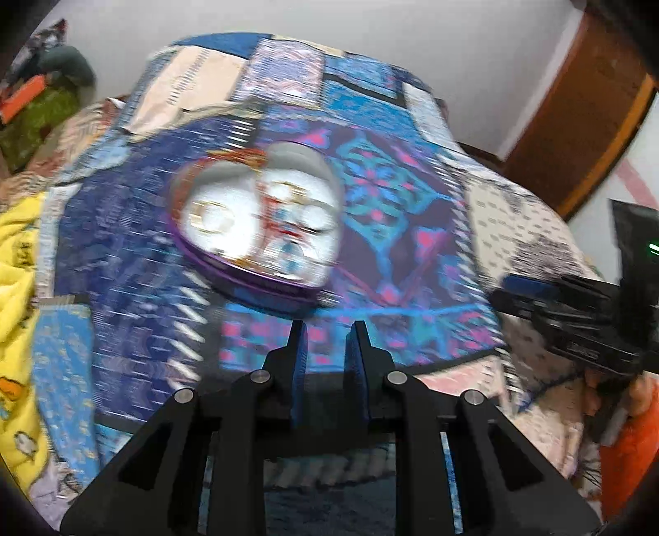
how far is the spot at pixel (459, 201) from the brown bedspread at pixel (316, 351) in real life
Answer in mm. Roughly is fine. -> Not found
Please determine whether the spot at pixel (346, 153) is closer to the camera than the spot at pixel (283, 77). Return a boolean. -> True
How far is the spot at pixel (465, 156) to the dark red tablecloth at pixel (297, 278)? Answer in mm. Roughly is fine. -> Not visible
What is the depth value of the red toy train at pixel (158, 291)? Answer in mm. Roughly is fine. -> Not visible
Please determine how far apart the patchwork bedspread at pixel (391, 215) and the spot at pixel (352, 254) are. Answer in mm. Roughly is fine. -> 49 mm
